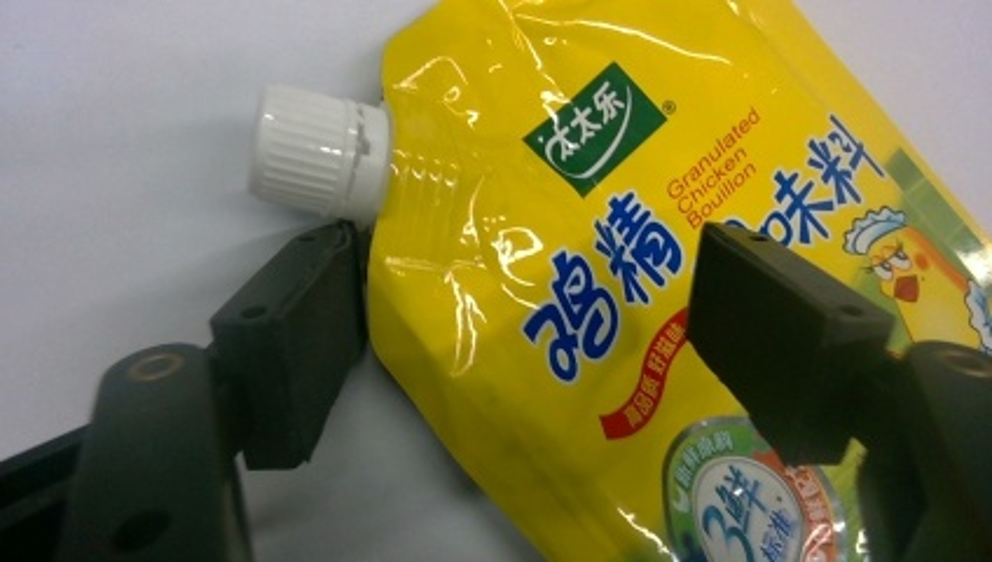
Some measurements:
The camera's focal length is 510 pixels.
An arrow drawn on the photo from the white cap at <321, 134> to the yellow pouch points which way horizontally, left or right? right
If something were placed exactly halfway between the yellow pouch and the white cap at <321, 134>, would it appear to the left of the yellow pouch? yes
